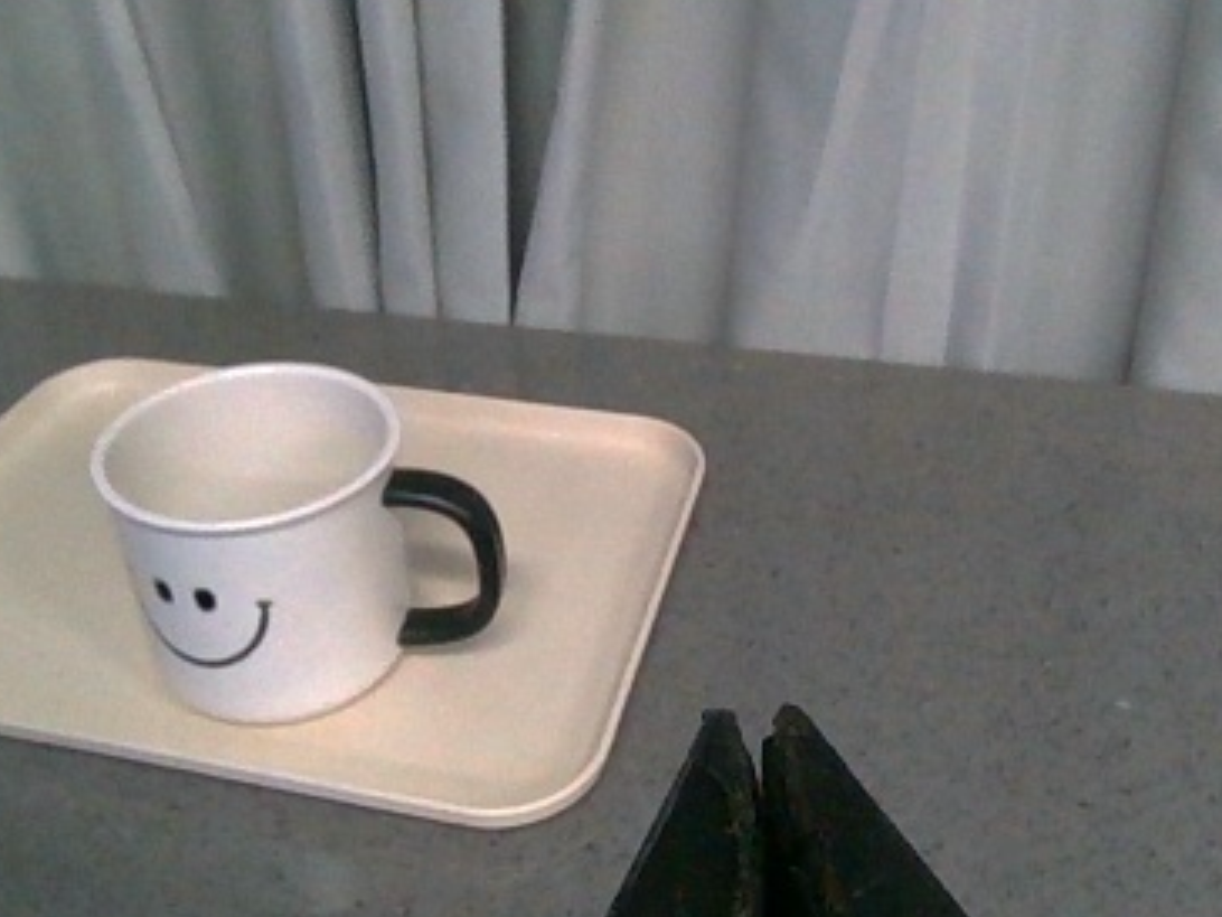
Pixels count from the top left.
Prompt: In millimeters, what is the displacement from the camera's optical center to the handle? Use the axes x right, y up, z backward.
Response: [-70, -13, -412]

Prompt: What are the camera-frame x, y, z coordinates of the mug, in millimeters? The axes are x right, y up, z backward.
Response: [-139, -11, -465]

